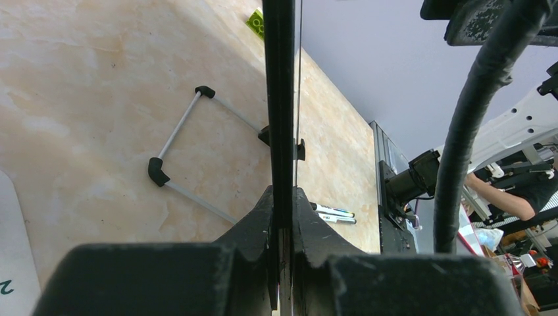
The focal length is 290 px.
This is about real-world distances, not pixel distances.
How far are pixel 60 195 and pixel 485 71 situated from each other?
0.232 metres

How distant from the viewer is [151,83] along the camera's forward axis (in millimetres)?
293

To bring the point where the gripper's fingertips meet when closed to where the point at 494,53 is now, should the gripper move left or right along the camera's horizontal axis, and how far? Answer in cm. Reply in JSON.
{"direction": "right", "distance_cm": 5.3}

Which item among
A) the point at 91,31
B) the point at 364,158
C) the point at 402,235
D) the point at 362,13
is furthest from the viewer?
the point at 362,13

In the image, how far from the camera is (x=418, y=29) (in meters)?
0.730

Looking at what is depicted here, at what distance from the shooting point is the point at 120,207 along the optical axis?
207mm

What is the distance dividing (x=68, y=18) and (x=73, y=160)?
0.506ft

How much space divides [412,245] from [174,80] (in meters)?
0.528

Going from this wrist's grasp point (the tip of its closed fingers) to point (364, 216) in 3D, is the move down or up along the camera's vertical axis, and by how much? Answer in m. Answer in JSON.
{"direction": "down", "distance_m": 0.082}

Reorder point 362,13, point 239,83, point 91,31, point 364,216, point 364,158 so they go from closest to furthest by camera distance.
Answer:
point 91,31 → point 239,83 → point 364,216 → point 364,158 → point 362,13

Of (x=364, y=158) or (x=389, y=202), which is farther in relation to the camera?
(x=364, y=158)

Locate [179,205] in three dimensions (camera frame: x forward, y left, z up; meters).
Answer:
(0.244, 0.090, -0.041)

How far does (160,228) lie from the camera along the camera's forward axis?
0.221m

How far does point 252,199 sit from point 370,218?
27.5 centimetres

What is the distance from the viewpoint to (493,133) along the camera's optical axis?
0.455 metres

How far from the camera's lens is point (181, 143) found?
0.922ft

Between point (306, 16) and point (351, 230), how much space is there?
0.594 m

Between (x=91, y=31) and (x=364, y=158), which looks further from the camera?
(x=364, y=158)

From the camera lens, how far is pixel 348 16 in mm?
745

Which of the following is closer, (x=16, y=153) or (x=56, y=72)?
(x=16, y=153)

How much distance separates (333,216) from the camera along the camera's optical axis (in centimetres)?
40.4

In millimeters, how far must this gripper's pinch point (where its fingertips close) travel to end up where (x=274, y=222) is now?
54

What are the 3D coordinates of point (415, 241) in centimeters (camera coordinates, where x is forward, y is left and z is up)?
(59.7, -27.8, -17.6)

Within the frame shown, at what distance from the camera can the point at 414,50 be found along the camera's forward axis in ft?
2.490

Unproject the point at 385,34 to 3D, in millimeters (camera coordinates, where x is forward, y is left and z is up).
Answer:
(751, -270, 328)

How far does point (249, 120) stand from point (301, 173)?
107 millimetres

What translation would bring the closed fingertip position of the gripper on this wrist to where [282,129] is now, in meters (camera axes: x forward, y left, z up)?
(-0.078, 0.000, 0.026)
